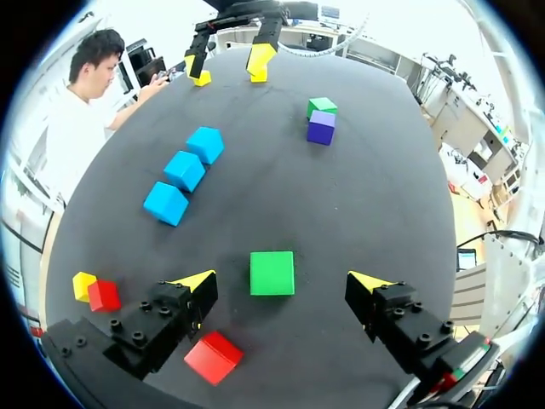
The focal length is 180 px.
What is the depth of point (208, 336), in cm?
10.0
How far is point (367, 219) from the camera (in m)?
0.167
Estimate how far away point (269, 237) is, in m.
0.159
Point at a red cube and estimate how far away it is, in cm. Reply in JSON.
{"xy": [214, 356], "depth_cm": 8.7}
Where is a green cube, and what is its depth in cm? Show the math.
Position in the image: (272, 273)
Endpoints: (249, 273), (294, 273)
Apparent size = 294 - 249 = 45 px
True size ≈ 3.0 cm
Depth = focal length * true size / apparent size = 180 * 3.0 / 45 = 12.0 cm
